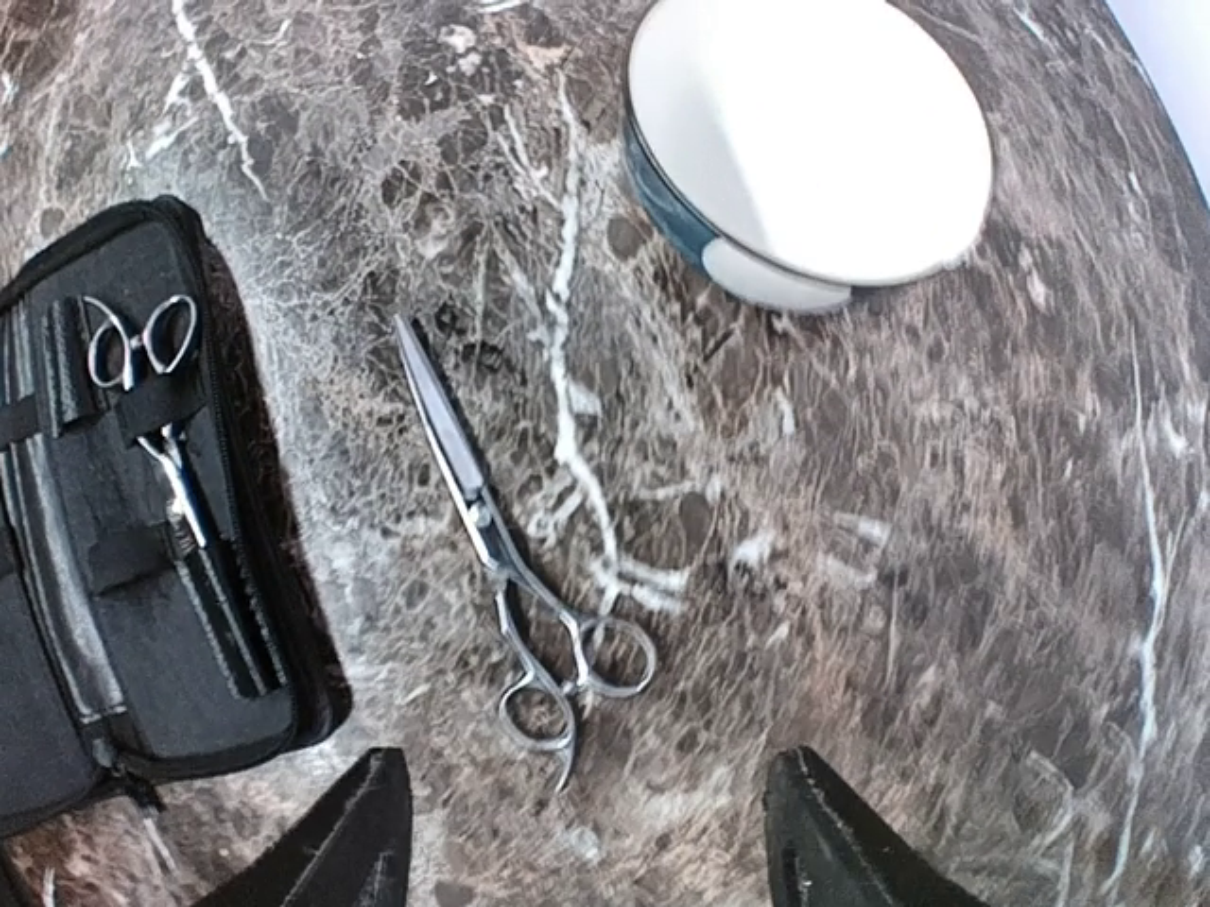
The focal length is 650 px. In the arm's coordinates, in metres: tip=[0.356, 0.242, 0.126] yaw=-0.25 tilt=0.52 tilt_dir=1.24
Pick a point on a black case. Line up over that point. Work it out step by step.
Black case: at (135, 567)
Spot straight below the gripper: (575, 640)
Error right in the picture: about -0.157 m
Error up in the picture: about 0.020 m
Picture right, in the arm's axes = (cos(yaw), sin(yaw)) = (cos(-0.25), sin(-0.25)) = (0.969, -0.247)
Picture up, in the arm's axes = (-sin(yaw), cos(yaw)) = (0.247, 0.969)
Move = error right * picture right + error up * picture up = -0.157 * (0.969, -0.247) + 0.020 * (0.247, 0.969) = (-0.147, 0.058) m
Goal = tip + move = (0.356, 0.242) + (-0.147, 0.058) = (0.209, 0.300) m
Length of the move = sqrt((-0.147)^2 + 0.058^2) = 0.158 m
Lined up already (within 0.02 m)? 0.158 >= 0.02, so no
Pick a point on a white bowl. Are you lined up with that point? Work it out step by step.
White bowl: at (812, 144)
Spot straight below the gripper: (575, 640)
Error right in the picture: about 0.062 m
Error up in the picture: about 0.139 m
Picture right, in the arm's axes = (cos(yaw), sin(yaw)) = (cos(-0.25), sin(-0.25)) = (0.969, -0.247)
Picture up, in the arm's axes = (-sin(yaw), cos(yaw)) = (0.247, 0.969)
Move = error right * picture right + error up * picture up = 0.062 * (0.969, -0.247) + 0.139 * (0.247, 0.969) = (0.094, 0.119) m
Goal = tip + move = (0.356, 0.242) + (0.094, 0.119) = (0.450, 0.361) m
Length of the move = sqrt(0.094^2 + 0.119^2) = 0.152 m
Lined up (within 0.02 m)? 0.152 >= 0.02, so no
